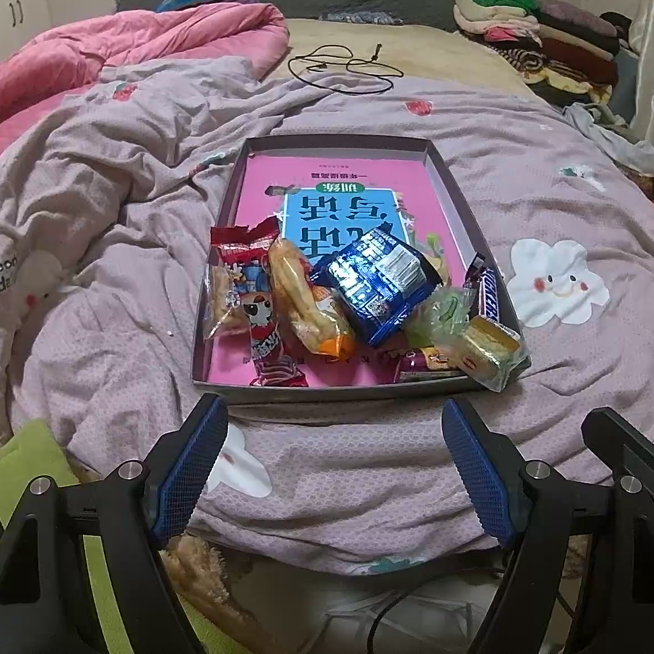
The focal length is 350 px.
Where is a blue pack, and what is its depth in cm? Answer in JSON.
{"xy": [379, 278], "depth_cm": 20.6}
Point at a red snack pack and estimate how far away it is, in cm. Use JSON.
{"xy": [256, 311], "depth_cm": 18.9}
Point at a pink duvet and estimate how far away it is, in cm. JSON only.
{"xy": [109, 58], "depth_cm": 52.7}
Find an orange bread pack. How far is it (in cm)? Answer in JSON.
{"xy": [309, 311], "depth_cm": 21.2}
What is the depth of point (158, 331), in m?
0.239
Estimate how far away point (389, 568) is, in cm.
18.7
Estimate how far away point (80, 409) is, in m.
0.203
